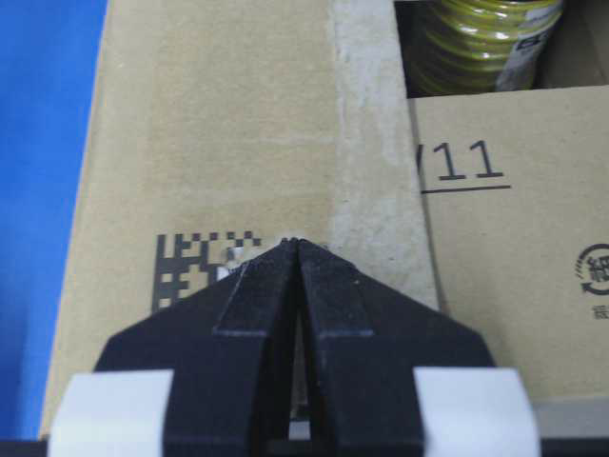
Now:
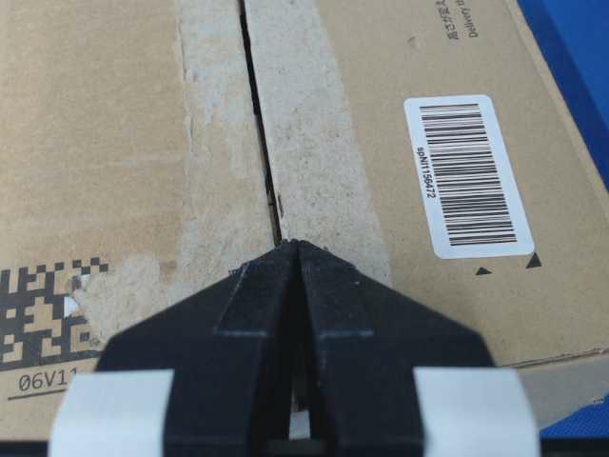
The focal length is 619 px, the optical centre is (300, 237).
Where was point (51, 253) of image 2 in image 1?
[206, 223]
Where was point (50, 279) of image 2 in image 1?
[205, 248]
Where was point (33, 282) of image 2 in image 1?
[188, 249]
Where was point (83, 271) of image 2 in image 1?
[236, 244]
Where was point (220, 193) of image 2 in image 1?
[372, 178]
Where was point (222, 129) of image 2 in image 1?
[374, 113]
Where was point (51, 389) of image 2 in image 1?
hidden
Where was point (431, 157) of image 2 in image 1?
moved
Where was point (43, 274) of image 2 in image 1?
[198, 242]
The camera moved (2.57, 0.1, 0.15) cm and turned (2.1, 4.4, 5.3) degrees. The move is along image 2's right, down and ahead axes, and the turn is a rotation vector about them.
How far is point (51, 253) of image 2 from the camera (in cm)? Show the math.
Same point in image 1: (206, 223)
Lens distortion: small
Without the rotation = (206, 223) rotated by (-2.1, -4.4, -5.3) degrees = (157, 257)
Parallax in x = 157 - 51 = 106 px
Pixels from centre = 157 - 300 = -143 px
Depth = (focal length * move right - pixels from centre * move ahead) / parallax = (619 * 2.57 - (-143) * 0.15) / 106 = (1590.83 - (-21.45)) / 106 = 1612.28 / 106 = 15.2 cm
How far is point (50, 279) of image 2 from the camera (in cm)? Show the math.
Same point in image 1: (205, 248)
Lens distortion: small
Without the rotation = (205, 248) rotated by (-2.1, -4.4, -5.3) degrees = (158, 282)
Parallax in x = 158 - 50 = 108 px
Pixels from centre = 158 - 300 = -142 px
Depth = (focal length * move right - pixels from centre * move ahead) / parallax = (619 * 2.57 - (-142) * 0.15) / 108 = (1590.83 - (-21.3)) / 108 = 1612.13 / 108 = 14.9 cm
